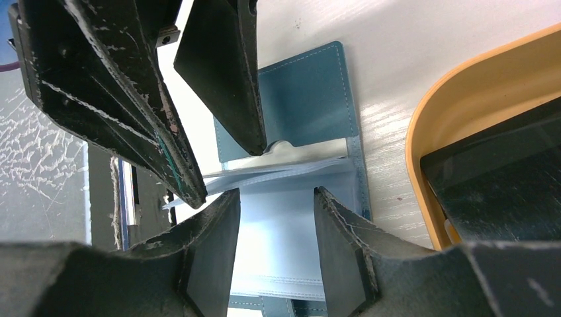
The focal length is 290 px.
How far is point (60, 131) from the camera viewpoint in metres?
0.348

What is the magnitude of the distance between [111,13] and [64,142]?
0.329m

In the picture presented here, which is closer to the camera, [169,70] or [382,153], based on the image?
[382,153]

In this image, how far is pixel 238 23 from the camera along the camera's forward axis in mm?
132

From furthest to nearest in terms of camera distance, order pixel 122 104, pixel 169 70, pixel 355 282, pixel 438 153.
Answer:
pixel 169 70
pixel 438 153
pixel 122 104
pixel 355 282

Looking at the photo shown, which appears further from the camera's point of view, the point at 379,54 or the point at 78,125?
the point at 379,54

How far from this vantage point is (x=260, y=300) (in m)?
0.186

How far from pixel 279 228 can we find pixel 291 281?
0.032 metres

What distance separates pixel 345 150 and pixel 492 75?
3.05 inches

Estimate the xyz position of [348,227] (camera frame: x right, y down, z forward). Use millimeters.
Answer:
(22, 21, 90)

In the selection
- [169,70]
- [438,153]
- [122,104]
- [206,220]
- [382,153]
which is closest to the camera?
[206,220]

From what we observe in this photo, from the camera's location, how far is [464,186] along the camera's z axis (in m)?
0.127

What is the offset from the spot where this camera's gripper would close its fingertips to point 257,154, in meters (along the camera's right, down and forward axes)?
(-0.011, -0.020, 0.019)

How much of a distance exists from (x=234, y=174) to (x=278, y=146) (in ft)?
0.120

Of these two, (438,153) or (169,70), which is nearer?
(438,153)

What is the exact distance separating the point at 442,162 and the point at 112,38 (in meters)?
0.142

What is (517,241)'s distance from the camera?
11.2cm

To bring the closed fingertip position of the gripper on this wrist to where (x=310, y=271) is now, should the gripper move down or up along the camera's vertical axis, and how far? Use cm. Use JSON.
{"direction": "down", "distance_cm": 4.9}

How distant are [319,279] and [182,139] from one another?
11.0 centimetres

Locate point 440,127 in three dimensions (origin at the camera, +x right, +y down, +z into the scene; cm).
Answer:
(7.9, -1.6, 13.9)

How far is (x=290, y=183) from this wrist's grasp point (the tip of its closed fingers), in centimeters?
2.9

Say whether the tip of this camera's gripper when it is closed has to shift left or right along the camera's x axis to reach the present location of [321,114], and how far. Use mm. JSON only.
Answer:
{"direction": "right", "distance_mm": 28}

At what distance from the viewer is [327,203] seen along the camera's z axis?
0.374ft

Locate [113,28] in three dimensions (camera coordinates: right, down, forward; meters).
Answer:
(-0.051, -0.040, 0.087)

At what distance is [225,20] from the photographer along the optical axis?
0.133 metres

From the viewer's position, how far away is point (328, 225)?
100 millimetres

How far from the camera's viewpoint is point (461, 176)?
12.9cm
